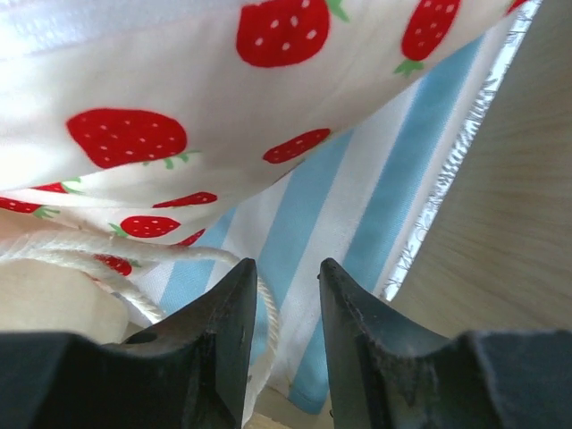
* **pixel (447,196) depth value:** 22.8 centimeters
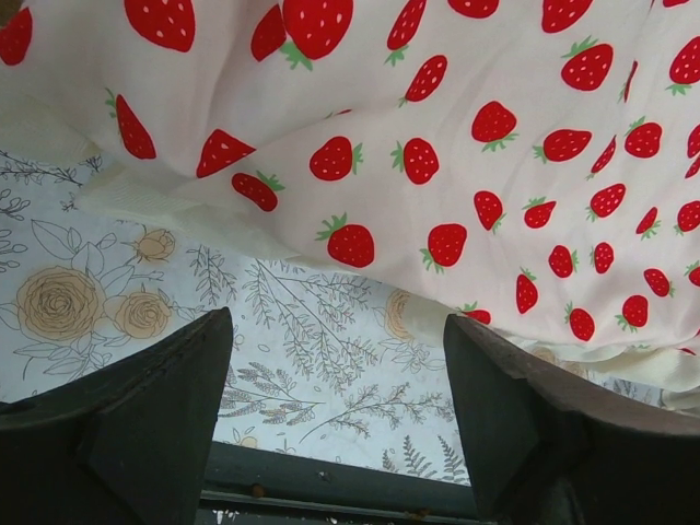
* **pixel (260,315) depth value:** 28.9 centimeters
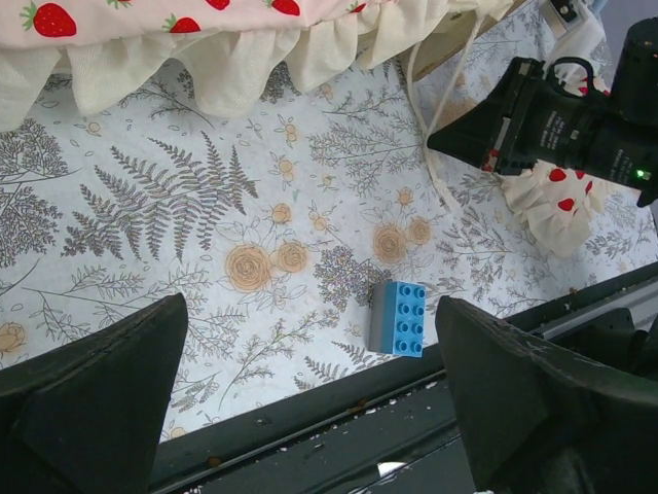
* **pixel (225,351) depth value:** 35.1 centimeters
